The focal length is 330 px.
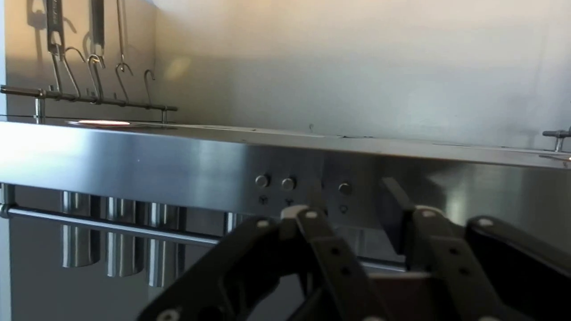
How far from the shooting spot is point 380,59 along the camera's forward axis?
0.657 meters

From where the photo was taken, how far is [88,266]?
1.019ft

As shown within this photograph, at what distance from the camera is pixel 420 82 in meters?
0.645

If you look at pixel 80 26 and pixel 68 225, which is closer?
pixel 68 225

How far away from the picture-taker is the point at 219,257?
0.100 m

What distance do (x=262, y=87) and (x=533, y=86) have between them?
0.520 meters

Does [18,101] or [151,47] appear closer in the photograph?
[18,101]

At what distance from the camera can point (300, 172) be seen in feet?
0.698

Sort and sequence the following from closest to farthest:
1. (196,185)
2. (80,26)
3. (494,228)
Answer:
(494,228), (196,185), (80,26)

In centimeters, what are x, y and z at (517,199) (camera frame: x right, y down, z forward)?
(13.3, 2.2, 19.0)

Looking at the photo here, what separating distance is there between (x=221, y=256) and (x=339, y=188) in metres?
0.120

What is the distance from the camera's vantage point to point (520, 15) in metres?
0.597

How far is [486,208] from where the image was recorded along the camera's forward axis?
194 millimetres

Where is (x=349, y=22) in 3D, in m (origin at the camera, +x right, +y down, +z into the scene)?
(0.126, -0.282, 0.663)

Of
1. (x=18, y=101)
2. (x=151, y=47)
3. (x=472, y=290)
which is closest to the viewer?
(x=472, y=290)

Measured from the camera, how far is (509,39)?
1.983ft

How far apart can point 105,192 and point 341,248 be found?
21.1 cm

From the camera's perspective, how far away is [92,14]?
494 mm

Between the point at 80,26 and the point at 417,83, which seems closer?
the point at 80,26

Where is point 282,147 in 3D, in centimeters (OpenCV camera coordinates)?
(-0.3, -0.9, 21.3)

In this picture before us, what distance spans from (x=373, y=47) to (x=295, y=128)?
0.746ft

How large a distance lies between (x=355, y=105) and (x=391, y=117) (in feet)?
0.254

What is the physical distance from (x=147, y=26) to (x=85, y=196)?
543 millimetres
